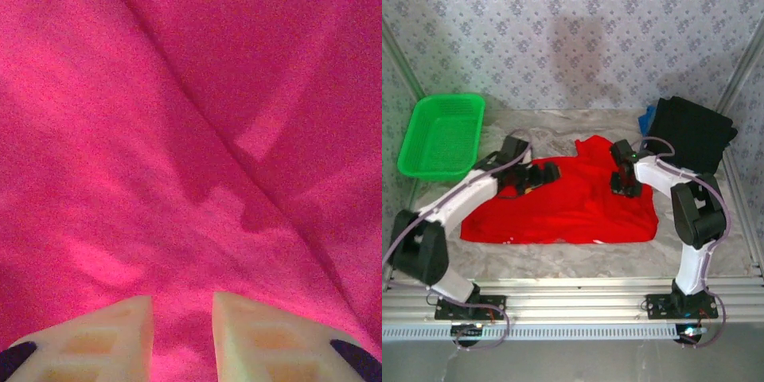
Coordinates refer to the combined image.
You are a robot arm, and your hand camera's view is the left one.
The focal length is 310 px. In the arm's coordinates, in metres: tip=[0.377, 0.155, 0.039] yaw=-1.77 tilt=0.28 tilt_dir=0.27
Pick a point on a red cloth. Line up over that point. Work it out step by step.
Red cloth: pixel (164, 159)
Going straight down, the gripper lands at: (190, 278)
Offset right in the image ~ -0.008 m
Offset up in the image ~ 0.043 m
Image right, in the arm's axes = (cos(yaw), sin(yaw)) = (cos(-1.77), sin(-1.77)) = (-0.198, -0.980)
Image up, in the arm's axes = (-sin(yaw), cos(yaw)) = (0.980, -0.198)
Move = offset right * image right + offset up * image up = -0.008 * (-0.198, -0.980) + 0.043 * (0.980, -0.198) = (0.044, -0.001) m
Goal = tip + move = (0.377, 0.155) + (0.044, -0.001) = (0.421, 0.154) m
Length of the move = sqrt(0.044**2 + (-0.001)**2) = 0.044 m
Lined up to begin with (within 0.02 m)? 0.044 >= 0.02, so no
